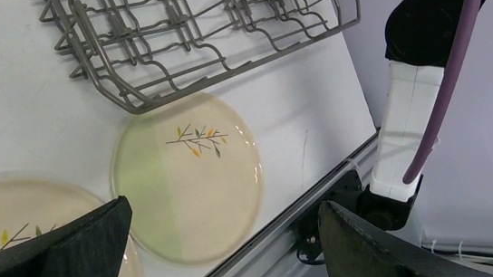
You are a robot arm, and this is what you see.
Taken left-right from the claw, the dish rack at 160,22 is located 9.0cm left.
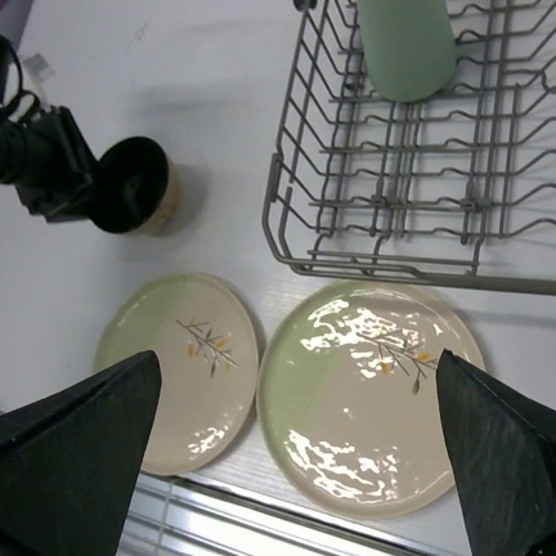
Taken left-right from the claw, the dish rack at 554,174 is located 21.1cm right.
